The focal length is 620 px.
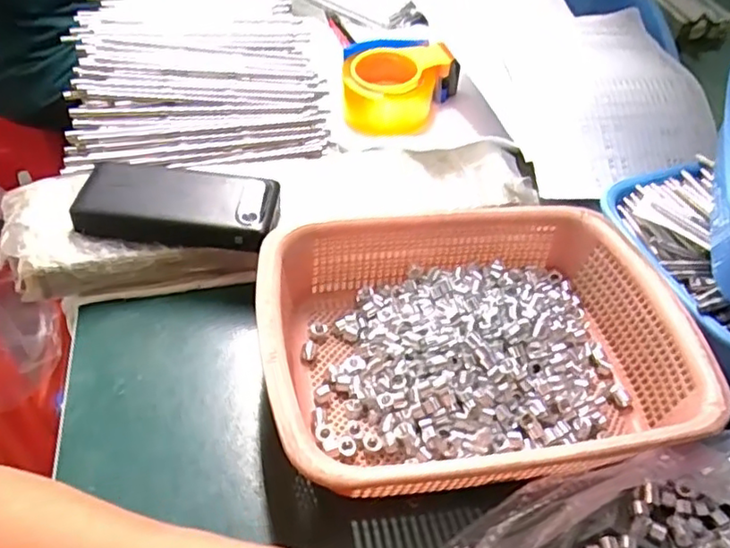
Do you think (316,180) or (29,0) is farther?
(29,0)

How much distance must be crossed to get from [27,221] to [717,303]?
1.700ft

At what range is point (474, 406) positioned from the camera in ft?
1.37

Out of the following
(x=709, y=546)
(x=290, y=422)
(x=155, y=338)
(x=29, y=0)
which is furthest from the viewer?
(x=29, y=0)

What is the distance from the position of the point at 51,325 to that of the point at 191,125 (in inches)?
26.57

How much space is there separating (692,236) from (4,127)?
1.06m

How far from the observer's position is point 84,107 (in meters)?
0.57

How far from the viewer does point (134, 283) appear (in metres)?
0.49

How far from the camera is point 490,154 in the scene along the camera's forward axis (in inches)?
24.06

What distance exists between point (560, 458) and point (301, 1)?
74.2 centimetres

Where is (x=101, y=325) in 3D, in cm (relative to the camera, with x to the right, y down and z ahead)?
(-20.4, 4.0, 47.8)

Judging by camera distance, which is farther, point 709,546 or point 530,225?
point 530,225

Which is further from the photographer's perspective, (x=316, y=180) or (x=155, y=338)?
(x=316, y=180)

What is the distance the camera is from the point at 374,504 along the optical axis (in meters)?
0.39

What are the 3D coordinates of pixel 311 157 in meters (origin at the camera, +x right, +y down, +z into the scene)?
(-0.051, -0.112, 0.592)

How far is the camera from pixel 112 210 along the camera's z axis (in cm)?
47.4

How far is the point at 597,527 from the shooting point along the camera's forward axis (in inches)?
15.27

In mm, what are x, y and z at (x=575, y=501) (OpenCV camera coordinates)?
(133, 144, 390)

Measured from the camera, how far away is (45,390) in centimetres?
103.1

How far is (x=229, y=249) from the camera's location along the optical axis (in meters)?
0.49

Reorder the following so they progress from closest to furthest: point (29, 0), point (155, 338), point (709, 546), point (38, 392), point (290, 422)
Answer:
1. point (290, 422)
2. point (709, 546)
3. point (155, 338)
4. point (29, 0)
5. point (38, 392)

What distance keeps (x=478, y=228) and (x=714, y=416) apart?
214 millimetres

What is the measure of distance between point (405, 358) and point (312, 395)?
2.80 inches
